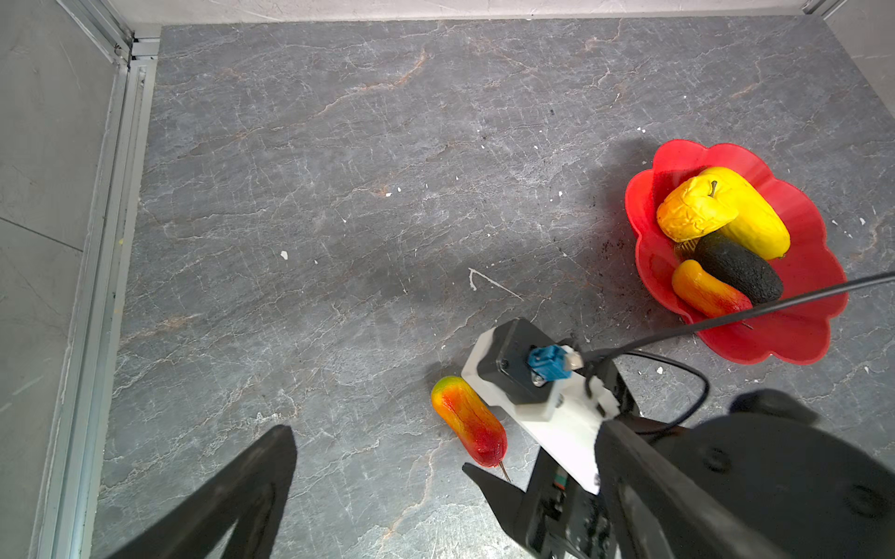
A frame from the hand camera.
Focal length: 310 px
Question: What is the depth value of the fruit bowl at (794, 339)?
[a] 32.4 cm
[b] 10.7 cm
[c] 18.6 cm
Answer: [a]

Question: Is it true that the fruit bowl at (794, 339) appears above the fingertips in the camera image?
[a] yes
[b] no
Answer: [a]

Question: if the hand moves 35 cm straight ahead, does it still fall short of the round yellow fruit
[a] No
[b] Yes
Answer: [a]

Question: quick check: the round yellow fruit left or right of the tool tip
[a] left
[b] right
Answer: [b]

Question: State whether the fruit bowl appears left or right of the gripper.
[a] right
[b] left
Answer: [a]

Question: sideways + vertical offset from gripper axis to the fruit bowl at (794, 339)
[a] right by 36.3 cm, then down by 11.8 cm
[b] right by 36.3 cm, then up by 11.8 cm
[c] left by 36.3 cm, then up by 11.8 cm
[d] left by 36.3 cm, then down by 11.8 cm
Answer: [a]

